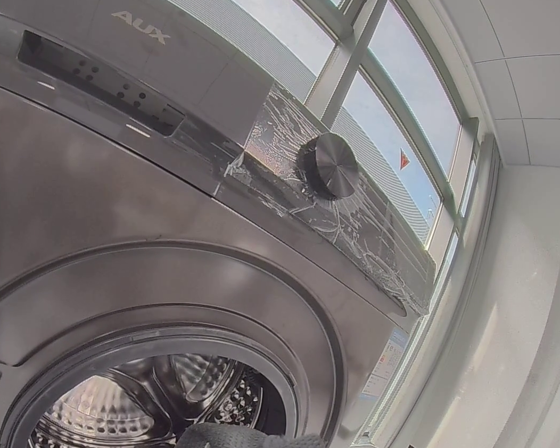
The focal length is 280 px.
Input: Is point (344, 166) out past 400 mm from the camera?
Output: no
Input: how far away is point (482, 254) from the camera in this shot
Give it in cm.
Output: about 204.3 cm
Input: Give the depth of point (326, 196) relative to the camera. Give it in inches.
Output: about 10.0 in
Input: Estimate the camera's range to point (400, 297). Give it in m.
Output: about 0.354 m
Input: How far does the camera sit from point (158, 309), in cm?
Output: about 18.8 cm
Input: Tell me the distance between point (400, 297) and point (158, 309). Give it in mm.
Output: about 306 mm
